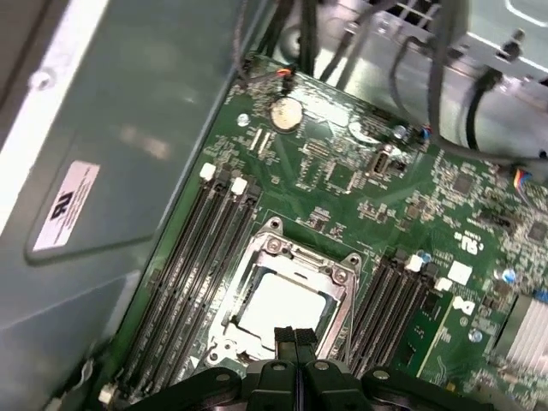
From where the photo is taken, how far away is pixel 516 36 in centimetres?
13.6

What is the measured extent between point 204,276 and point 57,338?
0.086 metres

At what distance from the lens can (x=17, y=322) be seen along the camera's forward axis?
0.363 feet

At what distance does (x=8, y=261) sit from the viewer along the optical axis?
93 mm

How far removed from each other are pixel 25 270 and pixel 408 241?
0.656 ft

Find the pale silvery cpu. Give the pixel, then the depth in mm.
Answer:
(282, 306), 209 mm

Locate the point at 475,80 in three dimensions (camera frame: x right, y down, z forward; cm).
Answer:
(13.8, -8.9, 23.0)

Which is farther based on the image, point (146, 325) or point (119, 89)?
point (146, 325)

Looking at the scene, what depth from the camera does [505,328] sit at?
0.709 ft

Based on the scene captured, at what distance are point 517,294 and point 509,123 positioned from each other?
0.380 feet

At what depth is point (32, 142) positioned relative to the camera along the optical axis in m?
0.069

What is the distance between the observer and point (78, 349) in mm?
182

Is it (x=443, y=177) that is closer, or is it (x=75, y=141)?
(x=75, y=141)

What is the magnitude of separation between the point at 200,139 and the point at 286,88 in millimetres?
64

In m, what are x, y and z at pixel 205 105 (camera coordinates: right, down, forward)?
(-0.040, -0.061, 0.198)

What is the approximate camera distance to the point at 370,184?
21.8cm

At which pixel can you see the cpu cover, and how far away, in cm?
(298, 254), 21.2 cm

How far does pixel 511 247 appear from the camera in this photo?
8.59 inches
